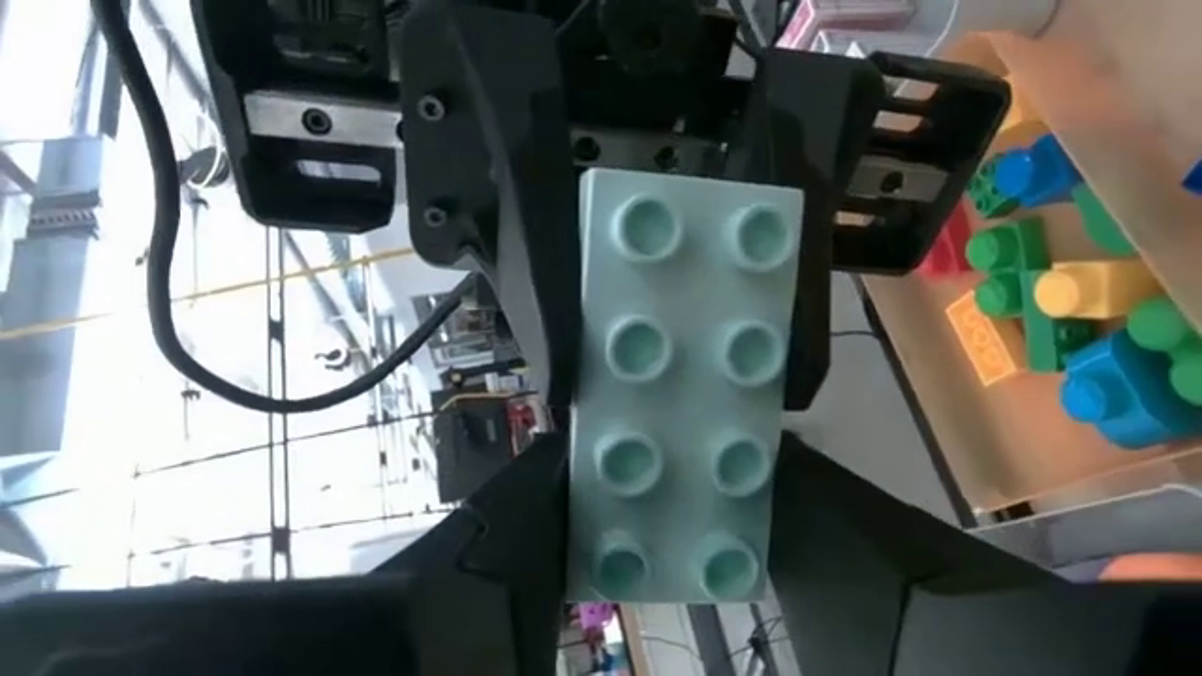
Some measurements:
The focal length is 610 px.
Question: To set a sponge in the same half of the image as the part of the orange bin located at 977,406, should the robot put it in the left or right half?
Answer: right

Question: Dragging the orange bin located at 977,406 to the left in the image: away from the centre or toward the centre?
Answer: toward the centre

